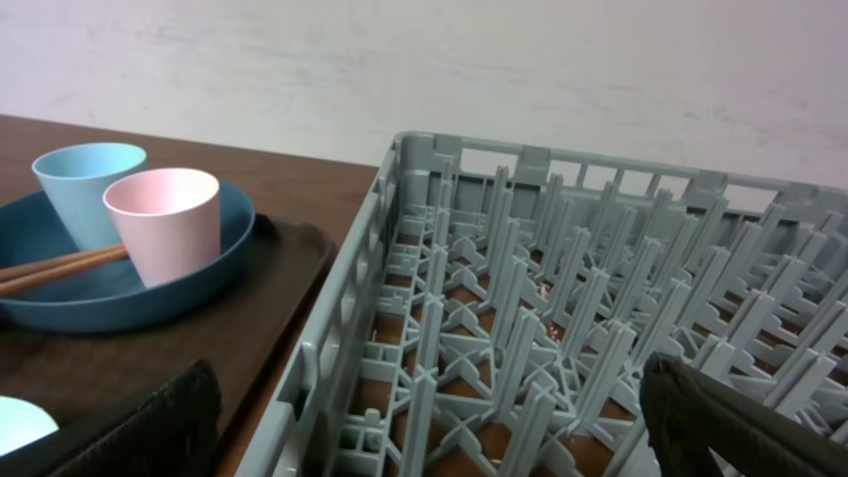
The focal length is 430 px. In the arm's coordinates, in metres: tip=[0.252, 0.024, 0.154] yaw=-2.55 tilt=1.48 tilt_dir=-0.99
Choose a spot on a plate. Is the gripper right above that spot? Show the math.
Plate: at (98, 302)
Going straight down, the gripper lands: below the picture
Error right in the picture: about -0.195 m
Error up in the picture: about 0.145 m
Picture right, in the arm's axes = (cos(yaw), sin(yaw)) = (cos(-2.55), sin(-2.55)) = (-0.830, -0.558)
Picture up, in the arm's axes = (-sin(yaw), cos(yaw)) = (0.558, -0.830)
Move = error right * picture right + error up * picture up = -0.195 * (-0.830, -0.558) + 0.145 * (0.558, -0.830) = (0.243, -0.012) m
Goal = tip + move = (0.252, 0.024) + (0.243, -0.012) = (0.495, 0.012) m
Length of the move = sqrt(0.243^2 + (-0.012)^2) = 0.243 m
Lined up (within 0.02 m)? 0.243 >= 0.02, so no
